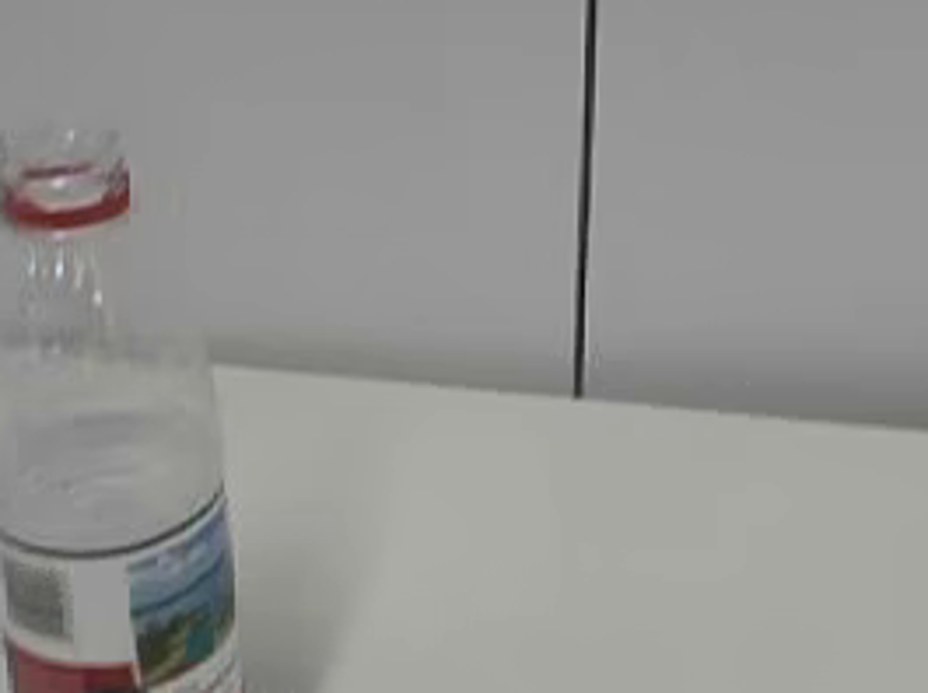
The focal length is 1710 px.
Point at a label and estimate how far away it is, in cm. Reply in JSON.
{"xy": [148, 614], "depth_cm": 43.7}
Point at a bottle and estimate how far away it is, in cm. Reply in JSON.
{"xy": [92, 407], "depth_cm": 42.1}
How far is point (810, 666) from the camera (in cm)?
58.9
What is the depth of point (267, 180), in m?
0.73
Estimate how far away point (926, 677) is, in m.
0.59
